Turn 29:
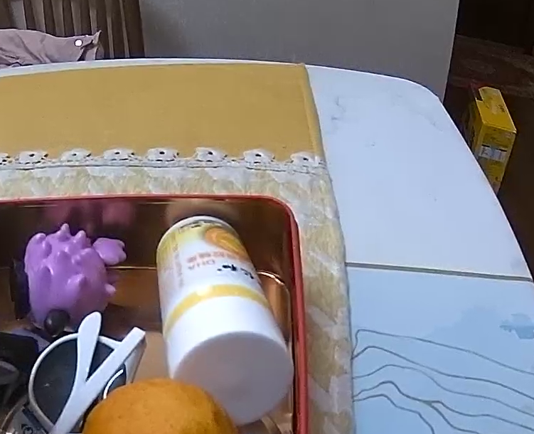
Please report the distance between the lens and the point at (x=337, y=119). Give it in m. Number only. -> 0.443
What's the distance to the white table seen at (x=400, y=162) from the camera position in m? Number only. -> 0.402
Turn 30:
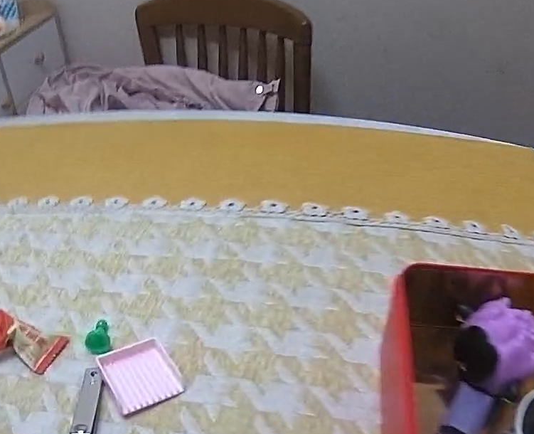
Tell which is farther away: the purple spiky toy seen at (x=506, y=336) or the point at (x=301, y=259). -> point at (x=301, y=259)
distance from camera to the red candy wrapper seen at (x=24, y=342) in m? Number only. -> 0.312
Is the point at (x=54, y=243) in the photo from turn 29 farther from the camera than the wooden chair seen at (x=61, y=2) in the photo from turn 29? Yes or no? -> no
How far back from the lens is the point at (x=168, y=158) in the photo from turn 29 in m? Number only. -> 0.386
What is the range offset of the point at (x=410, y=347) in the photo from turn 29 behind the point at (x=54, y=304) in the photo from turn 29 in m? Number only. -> 0.047
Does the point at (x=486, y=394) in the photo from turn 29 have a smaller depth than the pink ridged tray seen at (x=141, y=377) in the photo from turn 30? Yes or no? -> yes
